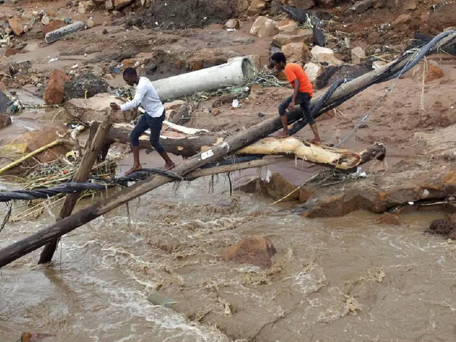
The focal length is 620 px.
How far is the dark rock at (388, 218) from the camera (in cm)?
744.9
